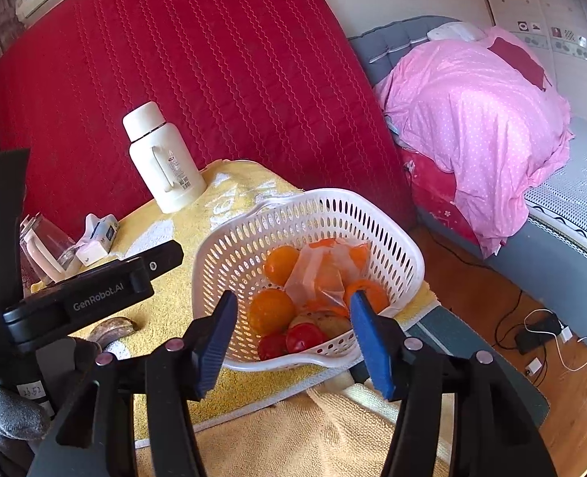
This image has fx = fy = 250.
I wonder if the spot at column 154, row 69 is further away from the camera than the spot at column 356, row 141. No.
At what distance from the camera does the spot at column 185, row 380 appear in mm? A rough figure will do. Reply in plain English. Along the camera's viewing axis, the spot at column 185, row 380 is 63 mm out.
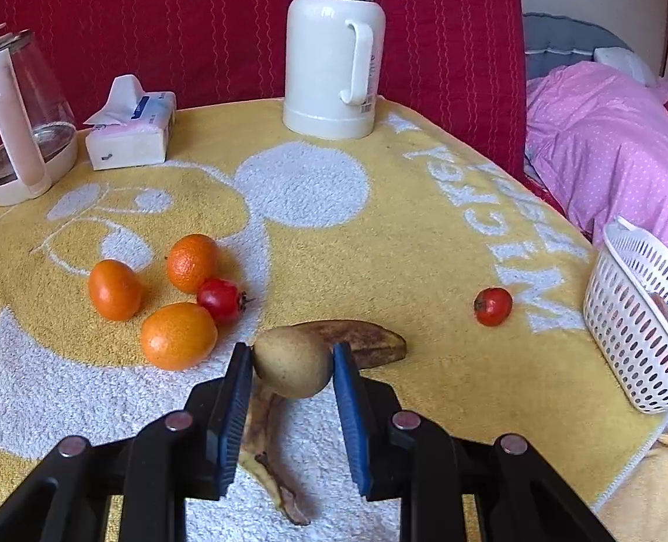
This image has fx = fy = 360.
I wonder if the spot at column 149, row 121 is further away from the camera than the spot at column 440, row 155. No.
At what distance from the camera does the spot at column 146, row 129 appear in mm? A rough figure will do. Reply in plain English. Along the camera's viewing axis, the spot at column 146, row 129 is 320 mm out.
